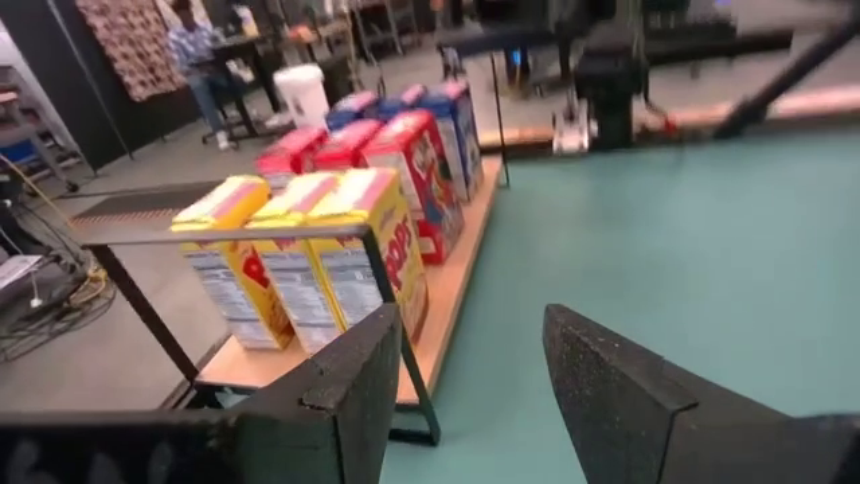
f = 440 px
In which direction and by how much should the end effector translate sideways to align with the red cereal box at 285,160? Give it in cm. left 14.7 centimetres
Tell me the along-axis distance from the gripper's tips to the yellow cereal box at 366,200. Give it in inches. approx. 6.5 inches
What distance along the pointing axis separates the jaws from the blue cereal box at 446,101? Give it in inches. approx. 14.6 inches
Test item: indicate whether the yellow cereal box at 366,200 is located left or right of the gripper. left
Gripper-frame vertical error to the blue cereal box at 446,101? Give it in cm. up 4.2 centimetres
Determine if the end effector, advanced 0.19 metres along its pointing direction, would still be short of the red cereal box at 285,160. yes
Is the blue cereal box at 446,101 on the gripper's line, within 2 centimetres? no
